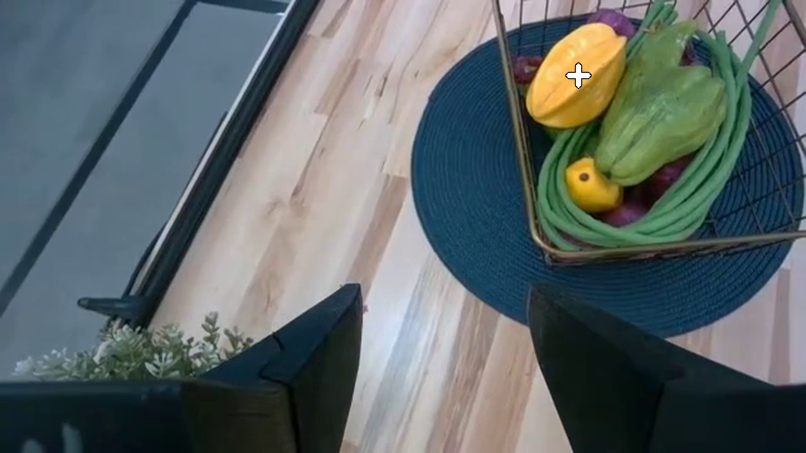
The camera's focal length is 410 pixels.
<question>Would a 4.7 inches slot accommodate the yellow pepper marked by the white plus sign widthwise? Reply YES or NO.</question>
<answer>YES</answer>
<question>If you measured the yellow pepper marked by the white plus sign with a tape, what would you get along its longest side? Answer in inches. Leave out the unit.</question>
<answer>3.8</answer>
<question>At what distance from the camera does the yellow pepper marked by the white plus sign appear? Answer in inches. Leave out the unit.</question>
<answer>13.5</answer>
